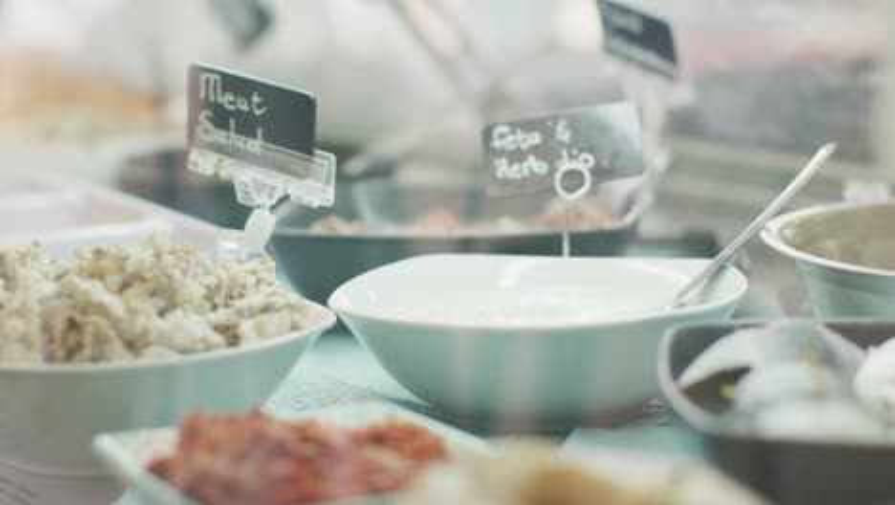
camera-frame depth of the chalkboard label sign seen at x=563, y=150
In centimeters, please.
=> Depth: 146.1 cm.
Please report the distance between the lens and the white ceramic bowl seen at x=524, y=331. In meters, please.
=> It's about 1.224 m away.
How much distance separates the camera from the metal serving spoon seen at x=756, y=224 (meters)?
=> Estimated at 1.332 m.
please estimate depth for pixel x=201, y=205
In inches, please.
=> I'd estimate 74.1 in.
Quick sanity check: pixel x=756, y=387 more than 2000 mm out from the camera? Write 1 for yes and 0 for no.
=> 0
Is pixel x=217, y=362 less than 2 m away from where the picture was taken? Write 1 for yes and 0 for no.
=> 1
